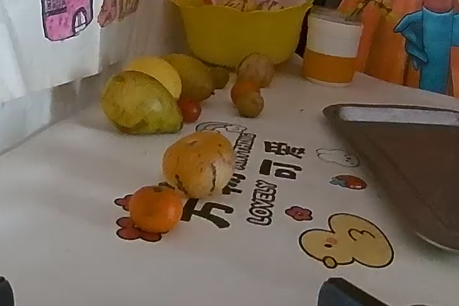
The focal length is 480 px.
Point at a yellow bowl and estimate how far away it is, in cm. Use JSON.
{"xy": [224, 37], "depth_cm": 62.8}
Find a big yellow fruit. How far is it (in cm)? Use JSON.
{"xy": [199, 162], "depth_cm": 29.6}
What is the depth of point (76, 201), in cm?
29.6
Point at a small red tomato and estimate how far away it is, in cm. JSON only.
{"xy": [192, 109], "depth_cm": 45.3}
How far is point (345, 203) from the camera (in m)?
0.32
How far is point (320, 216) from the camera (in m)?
0.30
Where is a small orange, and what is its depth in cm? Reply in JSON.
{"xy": [156, 208], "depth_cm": 26.6}
